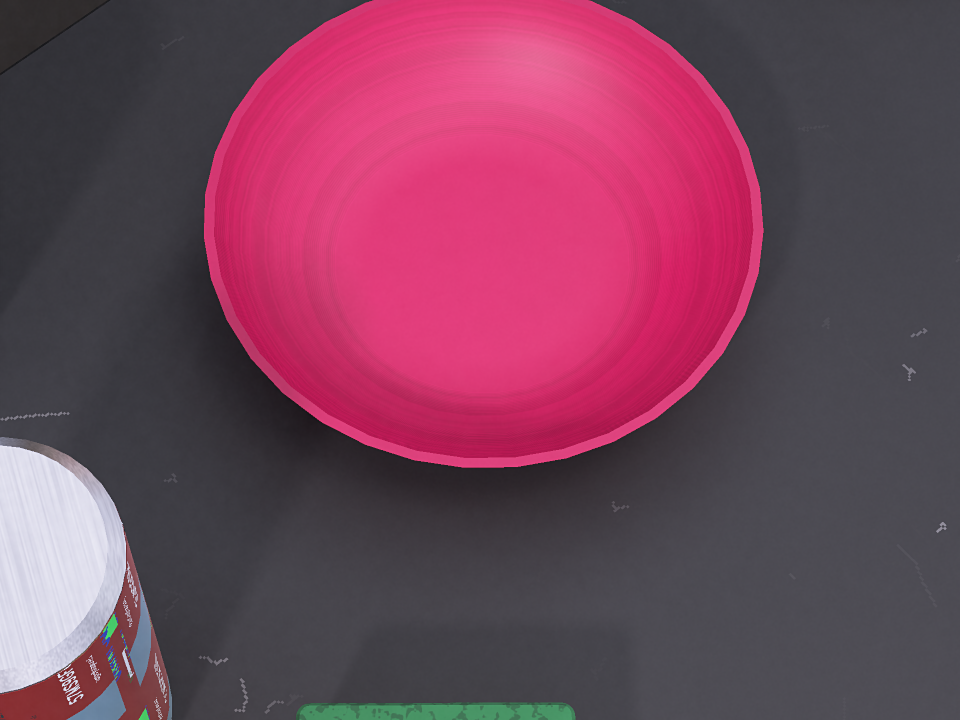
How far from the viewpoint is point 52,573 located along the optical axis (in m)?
0.576

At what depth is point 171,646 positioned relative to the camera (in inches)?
27.44

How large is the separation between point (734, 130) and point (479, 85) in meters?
0.085

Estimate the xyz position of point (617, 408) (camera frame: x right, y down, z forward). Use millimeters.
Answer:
(40, 14, 711)

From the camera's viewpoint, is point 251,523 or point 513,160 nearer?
point 251,523

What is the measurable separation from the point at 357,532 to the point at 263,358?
0.193ft

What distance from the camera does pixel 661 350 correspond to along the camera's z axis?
72.5 cm

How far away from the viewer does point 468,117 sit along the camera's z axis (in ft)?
2.527

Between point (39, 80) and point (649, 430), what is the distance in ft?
0.746

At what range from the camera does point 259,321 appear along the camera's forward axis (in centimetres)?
71.7

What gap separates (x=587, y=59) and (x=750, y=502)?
0.150m

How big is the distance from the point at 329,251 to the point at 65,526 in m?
0.191

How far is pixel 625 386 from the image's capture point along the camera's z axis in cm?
72.0

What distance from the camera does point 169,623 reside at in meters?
0.700

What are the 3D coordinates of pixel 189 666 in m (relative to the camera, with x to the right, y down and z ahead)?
(-0.083, 0.087, 0.694)

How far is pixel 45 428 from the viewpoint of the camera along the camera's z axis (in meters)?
0.727

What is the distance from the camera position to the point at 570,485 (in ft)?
2.367

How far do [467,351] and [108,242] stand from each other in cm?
11.8

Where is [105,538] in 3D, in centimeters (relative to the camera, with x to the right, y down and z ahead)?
(-8.9, 4.2, 58.0)
